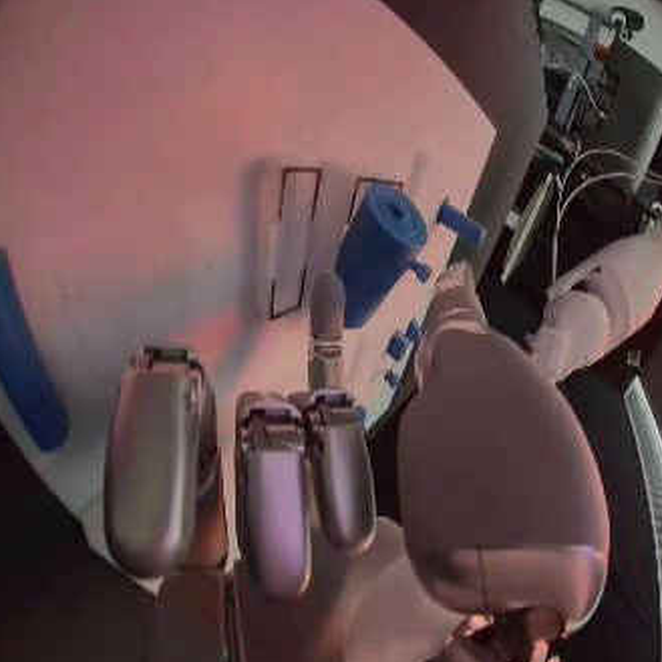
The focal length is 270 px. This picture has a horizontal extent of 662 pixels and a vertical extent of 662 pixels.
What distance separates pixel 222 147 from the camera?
0.083m

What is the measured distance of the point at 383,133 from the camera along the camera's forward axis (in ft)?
0.432

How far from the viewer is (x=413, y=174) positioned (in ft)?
0.547

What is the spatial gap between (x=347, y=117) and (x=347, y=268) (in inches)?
2.26

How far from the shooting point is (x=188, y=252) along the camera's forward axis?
0.302 ft

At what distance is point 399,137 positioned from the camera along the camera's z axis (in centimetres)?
14.1

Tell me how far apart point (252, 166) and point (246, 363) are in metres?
0.078

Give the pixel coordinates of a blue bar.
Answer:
[17,373]

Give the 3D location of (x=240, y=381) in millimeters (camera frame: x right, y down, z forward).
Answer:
(-49, 21, 142)

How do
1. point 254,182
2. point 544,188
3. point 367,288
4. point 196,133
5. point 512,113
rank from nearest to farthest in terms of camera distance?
point 196,133 < point 254,182 < point 367,288 < point 512,113 < point 544,188

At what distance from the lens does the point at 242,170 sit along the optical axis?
3.65 inches

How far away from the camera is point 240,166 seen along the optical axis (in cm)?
9.1

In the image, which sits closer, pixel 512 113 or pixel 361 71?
pixel 361 71

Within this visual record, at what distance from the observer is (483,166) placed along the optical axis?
0.259m

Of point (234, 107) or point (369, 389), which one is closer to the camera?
point (234, 107)

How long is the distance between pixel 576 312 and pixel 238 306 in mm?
412

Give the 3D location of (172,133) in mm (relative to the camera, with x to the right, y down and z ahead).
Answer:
(-50, -49, 69)

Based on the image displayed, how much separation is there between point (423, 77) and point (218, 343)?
0.161m
